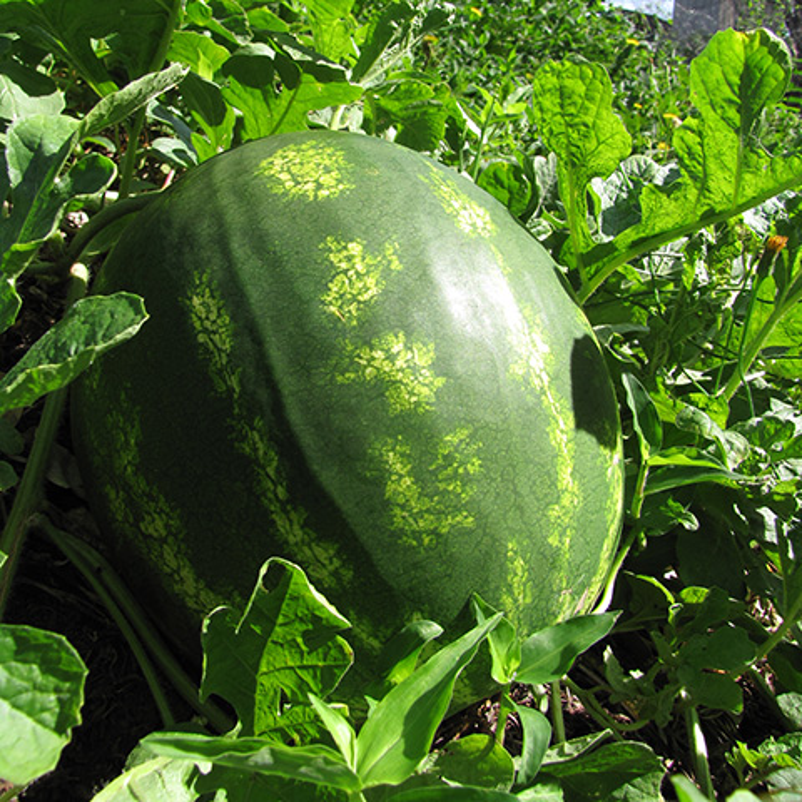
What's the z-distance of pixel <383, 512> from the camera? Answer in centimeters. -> roughly 59 cm
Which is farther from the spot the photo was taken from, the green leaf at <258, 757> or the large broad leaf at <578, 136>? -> the large broad leaf
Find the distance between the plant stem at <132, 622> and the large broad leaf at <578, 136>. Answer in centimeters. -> roughly 34 cm
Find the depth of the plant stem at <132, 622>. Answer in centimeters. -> roughly 67 cm
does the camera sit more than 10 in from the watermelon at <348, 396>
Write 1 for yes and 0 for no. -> 1
